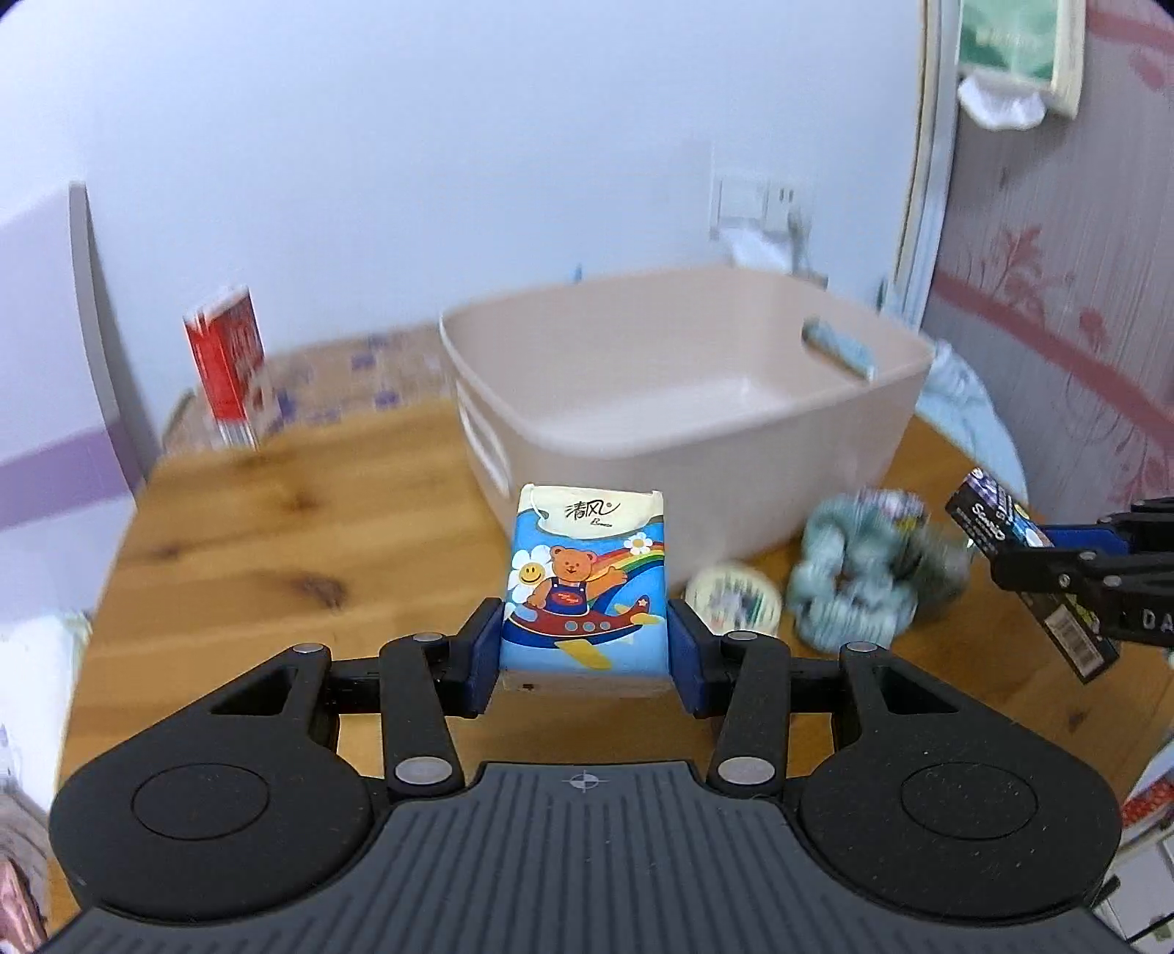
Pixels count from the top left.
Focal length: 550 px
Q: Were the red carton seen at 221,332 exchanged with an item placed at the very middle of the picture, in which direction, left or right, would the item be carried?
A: left
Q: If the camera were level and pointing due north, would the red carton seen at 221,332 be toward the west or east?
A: west
